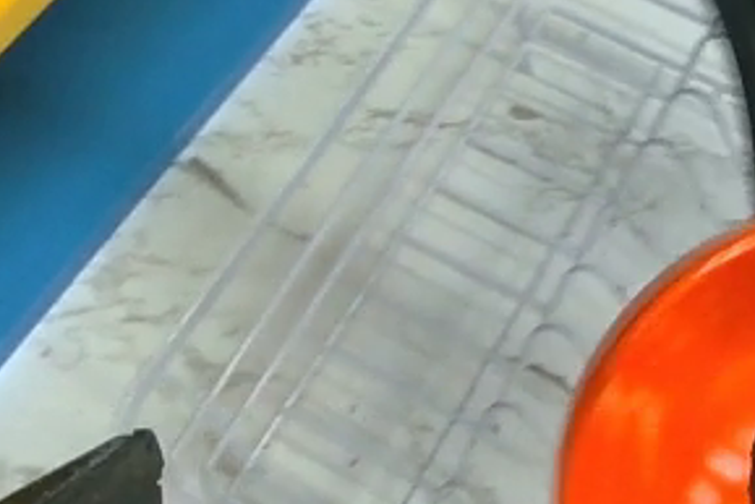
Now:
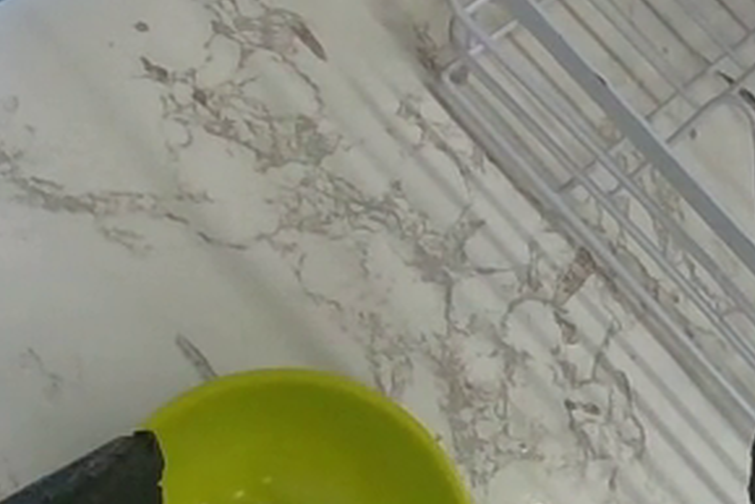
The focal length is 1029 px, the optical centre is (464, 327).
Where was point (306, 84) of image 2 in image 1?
out of view
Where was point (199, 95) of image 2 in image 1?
out of view
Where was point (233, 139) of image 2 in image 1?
out of view
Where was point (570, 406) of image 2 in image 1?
out of view
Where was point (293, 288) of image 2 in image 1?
out of view
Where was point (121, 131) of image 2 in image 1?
out of view
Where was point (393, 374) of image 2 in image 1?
out of view
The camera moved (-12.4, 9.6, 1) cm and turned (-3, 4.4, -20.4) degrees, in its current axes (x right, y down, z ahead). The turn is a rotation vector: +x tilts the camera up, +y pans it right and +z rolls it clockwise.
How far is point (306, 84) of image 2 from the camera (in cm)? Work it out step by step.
Same point in image 1: out of view, so can't triangulate
Depth ≈ 38.6 cm
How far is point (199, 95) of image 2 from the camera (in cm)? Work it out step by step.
Same point in image 1: out of view, so can't triangulate
Depth ≈ 37.5 cm
